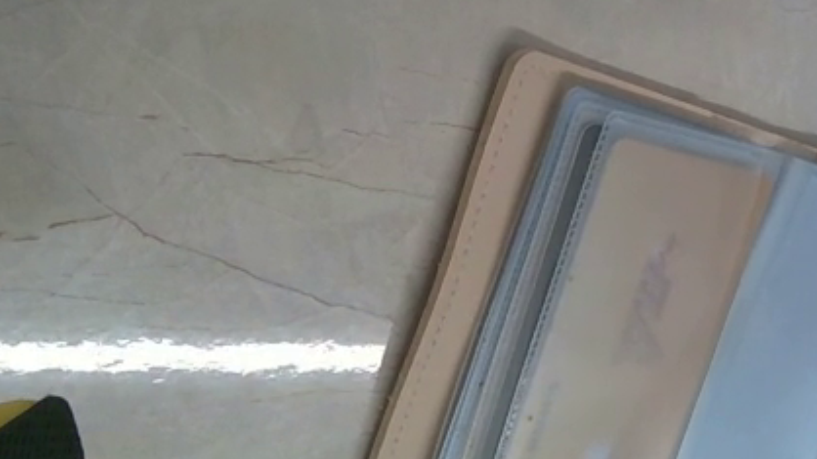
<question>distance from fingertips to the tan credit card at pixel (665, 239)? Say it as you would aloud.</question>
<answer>Ten centimetres</answer>
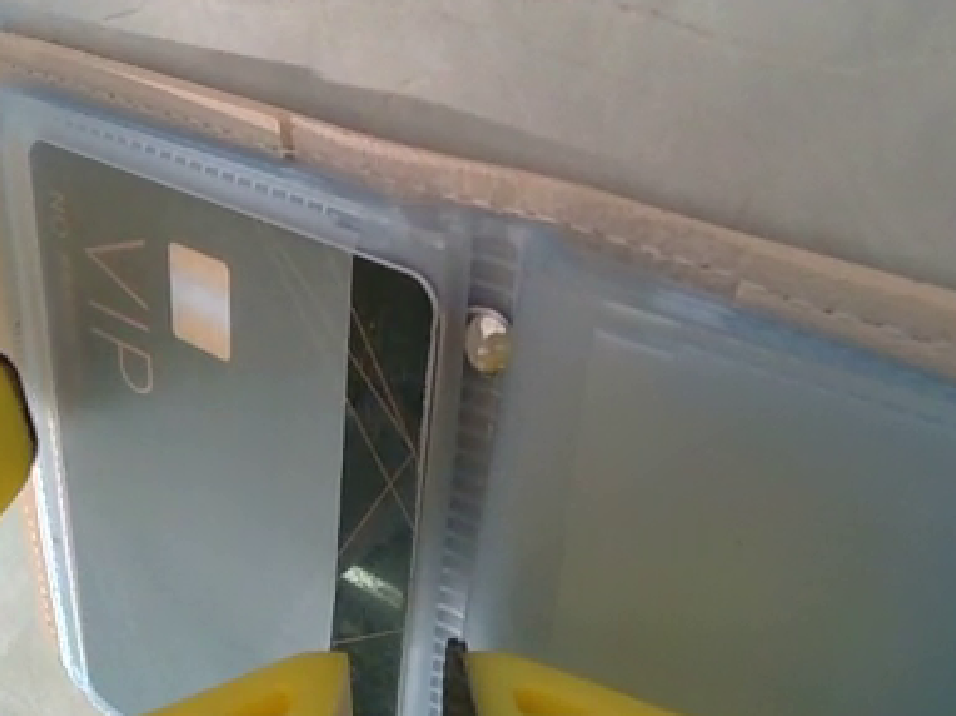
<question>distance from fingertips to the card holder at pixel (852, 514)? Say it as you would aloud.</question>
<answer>Four centimetres</answer>
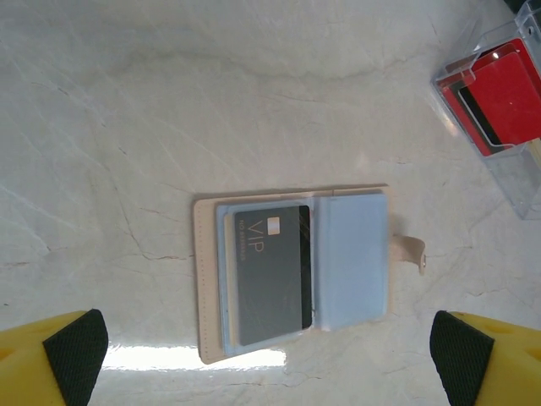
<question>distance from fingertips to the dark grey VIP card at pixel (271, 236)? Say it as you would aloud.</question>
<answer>Twelve centimetres</answer>
